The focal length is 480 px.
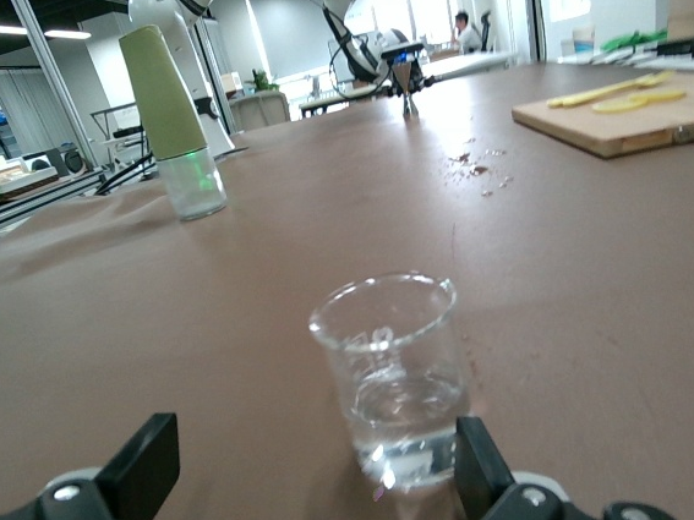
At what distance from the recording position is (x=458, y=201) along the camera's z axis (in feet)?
1.41

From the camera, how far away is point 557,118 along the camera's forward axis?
575 mm

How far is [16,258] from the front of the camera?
2.129 ft

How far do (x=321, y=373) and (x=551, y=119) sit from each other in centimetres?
49.3

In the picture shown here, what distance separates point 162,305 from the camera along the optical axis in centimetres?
36.5

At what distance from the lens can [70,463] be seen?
21.5 cm

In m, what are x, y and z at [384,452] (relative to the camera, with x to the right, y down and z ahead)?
(0.014, 0.070, 0.174)

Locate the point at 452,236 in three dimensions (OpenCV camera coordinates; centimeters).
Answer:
(7.9, -1.8, 35.5)

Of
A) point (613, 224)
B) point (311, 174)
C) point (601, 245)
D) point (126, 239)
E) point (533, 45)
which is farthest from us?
point (533, 45)

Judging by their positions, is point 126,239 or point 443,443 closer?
point 443,443

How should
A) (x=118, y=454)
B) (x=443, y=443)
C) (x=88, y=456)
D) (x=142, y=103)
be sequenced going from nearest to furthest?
(x=118, y=454) → (x=443, y=443) → (x=88, y=456) → (x=142, y=103)

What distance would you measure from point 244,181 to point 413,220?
1.513 feet

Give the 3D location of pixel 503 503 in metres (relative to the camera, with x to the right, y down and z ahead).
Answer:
(0.034, 0.053, 0.103)

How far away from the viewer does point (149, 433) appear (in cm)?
13.4

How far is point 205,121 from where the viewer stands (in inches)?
45.23

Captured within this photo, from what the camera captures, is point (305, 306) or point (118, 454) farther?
point (305, 306)

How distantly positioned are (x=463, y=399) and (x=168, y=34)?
1.10 metres

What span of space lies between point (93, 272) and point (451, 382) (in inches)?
17.01

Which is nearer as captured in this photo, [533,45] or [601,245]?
[601,245]

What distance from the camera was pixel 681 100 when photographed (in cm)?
50.4

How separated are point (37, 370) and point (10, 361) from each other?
4.1cm

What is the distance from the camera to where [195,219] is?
616mm

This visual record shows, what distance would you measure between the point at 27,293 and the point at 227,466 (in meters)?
0.41
